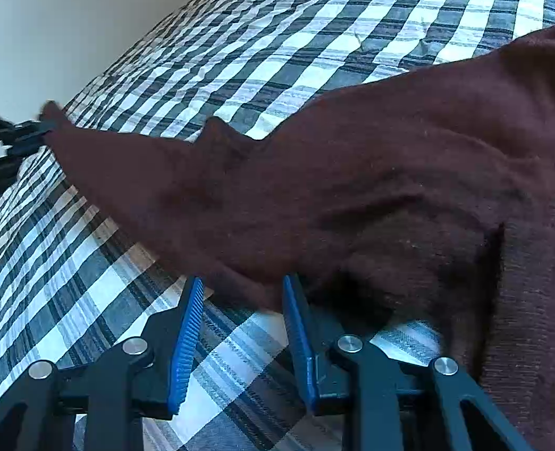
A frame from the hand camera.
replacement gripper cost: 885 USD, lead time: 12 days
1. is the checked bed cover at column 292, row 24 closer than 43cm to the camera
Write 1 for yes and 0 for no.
1
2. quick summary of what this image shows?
A wrist-camera view of a dark brownish-maroon garment or cloth spread on a checked fabric, with gripper fingers at the bottom and part of another dark device at the left edge.
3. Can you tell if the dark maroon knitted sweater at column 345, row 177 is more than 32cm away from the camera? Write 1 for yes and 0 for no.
0
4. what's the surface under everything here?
It's a checked fabric in dark blue, black and white.
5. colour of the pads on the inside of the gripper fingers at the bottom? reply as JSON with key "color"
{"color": "blue"}
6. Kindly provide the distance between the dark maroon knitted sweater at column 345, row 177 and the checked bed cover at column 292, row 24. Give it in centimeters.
21.7cm
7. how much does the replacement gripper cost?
The replacement gripper costs 885 USD.
